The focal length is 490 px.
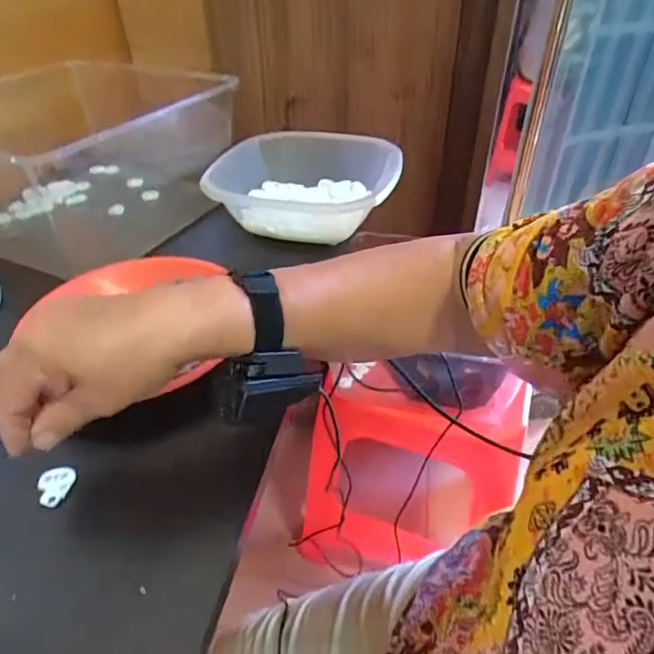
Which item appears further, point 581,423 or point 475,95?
point 475,95

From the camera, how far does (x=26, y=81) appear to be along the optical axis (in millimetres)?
702

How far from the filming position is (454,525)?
1059 mm

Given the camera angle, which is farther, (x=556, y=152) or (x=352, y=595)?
(x=556, y=152)

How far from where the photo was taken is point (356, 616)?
0.503 meters

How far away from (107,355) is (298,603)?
0.484 meters

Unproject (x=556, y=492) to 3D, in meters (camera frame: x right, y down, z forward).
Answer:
(0.105, 0.076, 0.225)

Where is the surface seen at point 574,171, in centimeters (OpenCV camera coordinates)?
(43.2, -27.1, 85.7)

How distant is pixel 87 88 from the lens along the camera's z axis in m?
0.748

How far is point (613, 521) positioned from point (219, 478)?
29.8 centimetres

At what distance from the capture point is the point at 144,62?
122.2cm

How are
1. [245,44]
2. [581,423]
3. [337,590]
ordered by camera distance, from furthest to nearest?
[245,44], [337,590], [581,423]

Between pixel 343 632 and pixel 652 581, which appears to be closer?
pixel 652 581

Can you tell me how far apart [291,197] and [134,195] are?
0.209 meters

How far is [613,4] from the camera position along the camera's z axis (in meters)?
0.678

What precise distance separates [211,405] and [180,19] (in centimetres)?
96.2

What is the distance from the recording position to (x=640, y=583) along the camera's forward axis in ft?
0.577

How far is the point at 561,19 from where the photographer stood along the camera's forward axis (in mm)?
645

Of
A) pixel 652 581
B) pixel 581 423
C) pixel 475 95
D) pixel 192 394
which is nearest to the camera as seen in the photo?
pixel 652 581

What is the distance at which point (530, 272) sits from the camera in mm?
280

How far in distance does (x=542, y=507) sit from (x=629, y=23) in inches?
31.22

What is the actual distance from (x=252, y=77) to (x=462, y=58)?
398 millimetres

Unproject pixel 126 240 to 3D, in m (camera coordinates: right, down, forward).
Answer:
(-0.255, -0.109, 0.625)
